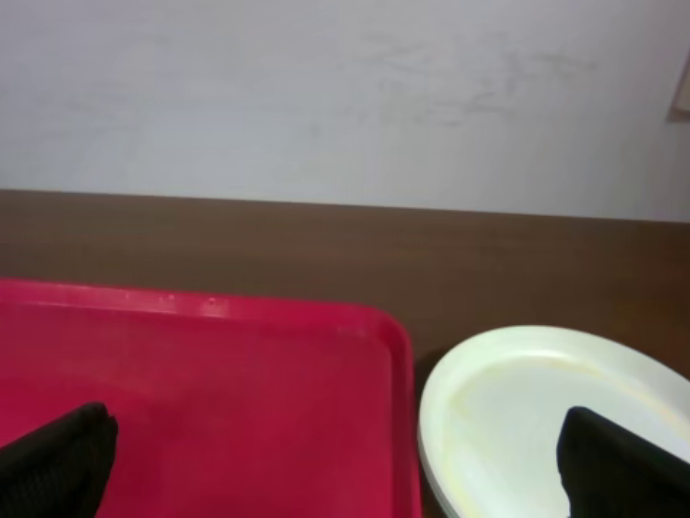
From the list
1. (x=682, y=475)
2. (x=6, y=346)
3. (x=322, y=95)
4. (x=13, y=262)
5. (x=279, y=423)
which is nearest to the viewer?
(x=682, y=475)

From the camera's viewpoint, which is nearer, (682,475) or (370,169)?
(682,475)

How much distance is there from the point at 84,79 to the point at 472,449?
0.599 metres

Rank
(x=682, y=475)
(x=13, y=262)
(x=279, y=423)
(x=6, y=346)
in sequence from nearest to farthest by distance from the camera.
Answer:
(x=682, y=475), (x=279, y=423), (x=6, y=346), (x=13, y=262)

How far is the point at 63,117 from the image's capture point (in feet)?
1.952

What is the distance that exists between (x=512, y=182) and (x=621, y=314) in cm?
23.2

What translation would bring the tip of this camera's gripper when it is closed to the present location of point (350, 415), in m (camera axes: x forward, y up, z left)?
(0.215, -0.069, -0.006)

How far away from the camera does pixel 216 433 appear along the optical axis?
11.51 inches

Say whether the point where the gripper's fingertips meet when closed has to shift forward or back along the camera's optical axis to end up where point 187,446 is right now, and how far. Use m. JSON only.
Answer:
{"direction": "forward", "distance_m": 0.188}

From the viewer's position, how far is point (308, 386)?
1.086 ft

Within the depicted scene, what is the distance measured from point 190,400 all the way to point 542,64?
1.648 ft

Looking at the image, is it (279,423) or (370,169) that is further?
(370,169)

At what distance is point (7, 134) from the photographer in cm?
61.1

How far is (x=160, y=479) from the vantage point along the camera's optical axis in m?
0.263

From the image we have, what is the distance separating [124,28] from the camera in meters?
0.537

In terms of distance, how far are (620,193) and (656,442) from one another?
39.8 centimetres

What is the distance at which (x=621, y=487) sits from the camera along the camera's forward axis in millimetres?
76

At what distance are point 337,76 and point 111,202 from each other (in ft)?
1.119

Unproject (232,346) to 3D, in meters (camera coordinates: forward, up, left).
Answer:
(0.366, -0.069, 0.089)

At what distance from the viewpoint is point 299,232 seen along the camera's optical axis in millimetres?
548

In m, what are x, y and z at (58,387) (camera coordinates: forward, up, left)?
(0.323, -0.091, 0.203)

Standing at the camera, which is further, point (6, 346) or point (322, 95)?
point (322, 95)

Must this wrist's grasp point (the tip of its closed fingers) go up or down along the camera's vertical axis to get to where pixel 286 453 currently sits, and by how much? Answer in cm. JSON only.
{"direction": "down", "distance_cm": 8.3}

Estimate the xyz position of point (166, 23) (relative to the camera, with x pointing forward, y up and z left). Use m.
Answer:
(0.532, 0.273, 0.208)

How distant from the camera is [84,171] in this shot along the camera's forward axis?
24.85 inches

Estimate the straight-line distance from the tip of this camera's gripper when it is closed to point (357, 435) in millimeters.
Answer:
216

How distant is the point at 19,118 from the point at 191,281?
380 millimetres
